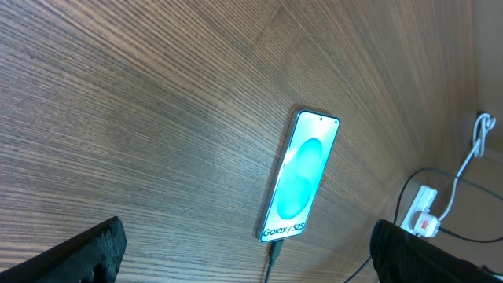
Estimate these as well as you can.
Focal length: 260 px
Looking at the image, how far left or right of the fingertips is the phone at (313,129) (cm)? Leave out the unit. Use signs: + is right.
6.2

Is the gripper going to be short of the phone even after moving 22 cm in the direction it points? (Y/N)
N

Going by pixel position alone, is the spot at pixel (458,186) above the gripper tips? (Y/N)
Y

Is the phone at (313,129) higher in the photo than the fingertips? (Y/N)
Y

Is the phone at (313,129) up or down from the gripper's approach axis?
down

